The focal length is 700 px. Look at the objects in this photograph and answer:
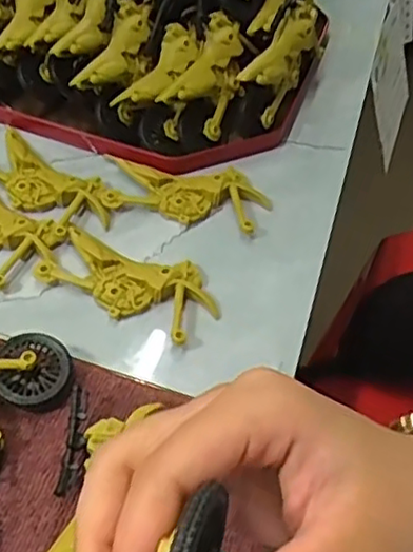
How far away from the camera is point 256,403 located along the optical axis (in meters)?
0.196

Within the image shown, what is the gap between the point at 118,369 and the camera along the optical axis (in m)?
0.357

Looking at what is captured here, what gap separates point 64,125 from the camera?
0.445m

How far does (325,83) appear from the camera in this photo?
51.3cm

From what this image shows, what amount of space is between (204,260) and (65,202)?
91 mm

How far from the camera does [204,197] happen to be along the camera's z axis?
421mm

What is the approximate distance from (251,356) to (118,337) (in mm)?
71

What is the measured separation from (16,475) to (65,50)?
259mm

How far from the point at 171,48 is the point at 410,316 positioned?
13.73 inches

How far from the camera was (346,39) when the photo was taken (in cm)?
53.6

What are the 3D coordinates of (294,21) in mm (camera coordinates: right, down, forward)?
(57, -166, 447)

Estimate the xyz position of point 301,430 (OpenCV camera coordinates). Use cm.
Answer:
(2.6, 4.3, 19.7)

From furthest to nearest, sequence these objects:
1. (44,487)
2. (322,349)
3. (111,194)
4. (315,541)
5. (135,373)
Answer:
(322,349) > (111,194) > (135,373) > (44,487) > (315,541)

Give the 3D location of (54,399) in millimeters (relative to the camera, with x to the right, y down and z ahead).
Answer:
(-72, 58, 329)

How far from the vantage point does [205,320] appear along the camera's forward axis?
1.231 ft

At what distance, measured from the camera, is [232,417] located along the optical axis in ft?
0.632

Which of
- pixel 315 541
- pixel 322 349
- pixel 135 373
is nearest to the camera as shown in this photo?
pixel 315 541

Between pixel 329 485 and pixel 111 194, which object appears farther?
pixel 111 194

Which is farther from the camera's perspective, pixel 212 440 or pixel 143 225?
pixel 143 225

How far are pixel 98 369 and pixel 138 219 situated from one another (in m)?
0.106

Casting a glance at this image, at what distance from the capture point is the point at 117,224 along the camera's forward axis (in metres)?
0.414

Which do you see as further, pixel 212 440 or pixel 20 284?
pixel 20 284

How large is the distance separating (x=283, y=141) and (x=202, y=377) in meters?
0.184
